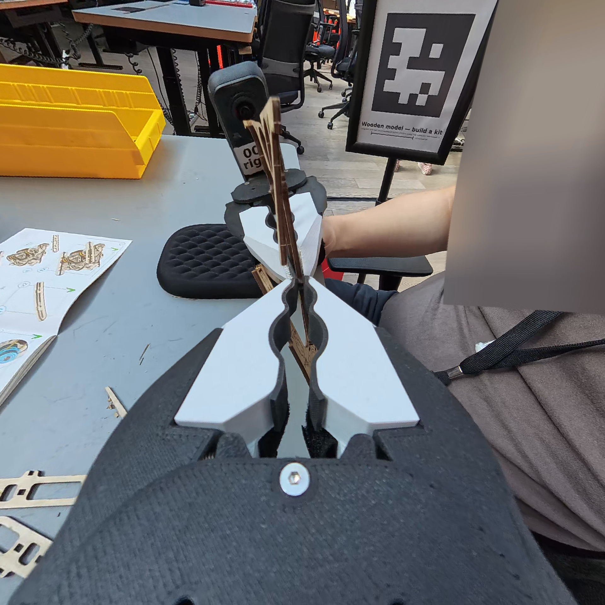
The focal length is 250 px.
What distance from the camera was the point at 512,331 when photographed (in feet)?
0.735

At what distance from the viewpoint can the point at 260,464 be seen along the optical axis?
0.052 m

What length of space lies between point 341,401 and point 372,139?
2.407 feet

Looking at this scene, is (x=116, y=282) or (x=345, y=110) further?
(x=345, y=110)

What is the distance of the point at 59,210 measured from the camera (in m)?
0.372

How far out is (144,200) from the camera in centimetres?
40.9

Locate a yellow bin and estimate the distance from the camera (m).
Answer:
[75, 131], 0.371 m

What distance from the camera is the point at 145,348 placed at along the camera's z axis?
0.824 ft

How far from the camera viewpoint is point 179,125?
4.907ft

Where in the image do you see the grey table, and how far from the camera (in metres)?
(164, 196), 0.422 metres

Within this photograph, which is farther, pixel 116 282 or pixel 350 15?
pixel 350 15

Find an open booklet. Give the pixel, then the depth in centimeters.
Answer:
(49, 278), 28.2 centimeters

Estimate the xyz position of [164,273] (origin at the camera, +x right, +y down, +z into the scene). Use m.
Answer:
(-0.159, -0.034, 0.292)

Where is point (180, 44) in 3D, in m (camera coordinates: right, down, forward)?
(-0.591, -1.247, 1.226)

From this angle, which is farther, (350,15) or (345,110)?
(350,15)

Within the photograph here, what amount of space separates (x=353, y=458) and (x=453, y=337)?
27.5 centimetres

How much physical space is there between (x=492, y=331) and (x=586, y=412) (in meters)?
0.086

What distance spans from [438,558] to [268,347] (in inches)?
2.46

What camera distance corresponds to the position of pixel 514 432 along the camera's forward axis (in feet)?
0.736

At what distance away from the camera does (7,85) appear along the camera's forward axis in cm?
46.0
